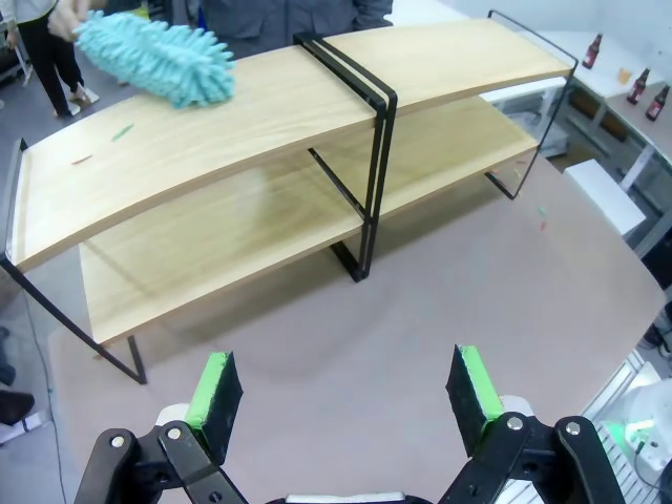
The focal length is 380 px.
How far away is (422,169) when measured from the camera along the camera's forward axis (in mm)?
589

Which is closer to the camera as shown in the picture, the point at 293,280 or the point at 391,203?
the point at 391,203

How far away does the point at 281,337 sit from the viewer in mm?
602

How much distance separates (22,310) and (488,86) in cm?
203.9

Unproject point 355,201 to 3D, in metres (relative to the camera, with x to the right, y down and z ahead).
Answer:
(0.028, -0.081, 0.541)

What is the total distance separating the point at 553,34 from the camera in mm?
1563

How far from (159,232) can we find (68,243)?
0.221 m

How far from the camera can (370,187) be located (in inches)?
18.56

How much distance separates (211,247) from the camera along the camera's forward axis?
19.77 inches

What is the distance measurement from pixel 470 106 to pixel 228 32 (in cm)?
55.8

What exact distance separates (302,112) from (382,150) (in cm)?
10.0

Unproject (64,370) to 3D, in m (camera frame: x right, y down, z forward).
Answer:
(-0.495, 0.205, 0.549)

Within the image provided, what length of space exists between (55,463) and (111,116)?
146.8cm

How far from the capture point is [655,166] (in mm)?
1909

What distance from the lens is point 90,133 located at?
0.367 meters

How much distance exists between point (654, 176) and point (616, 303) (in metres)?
2.168

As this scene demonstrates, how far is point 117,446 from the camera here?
8.0 centimetres

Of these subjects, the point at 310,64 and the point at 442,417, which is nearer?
the point at 310,64

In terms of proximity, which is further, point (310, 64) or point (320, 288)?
point (320, 288)

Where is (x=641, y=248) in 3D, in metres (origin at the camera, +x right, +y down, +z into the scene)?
(1.430, -0.044, 1.378)

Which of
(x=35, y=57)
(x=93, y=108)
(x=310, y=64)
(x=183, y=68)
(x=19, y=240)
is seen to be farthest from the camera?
(x=93, y=108)

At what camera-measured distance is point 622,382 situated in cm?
67.7

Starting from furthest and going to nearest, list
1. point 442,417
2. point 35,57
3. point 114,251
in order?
point 35,57, point 442,417, point 114,251
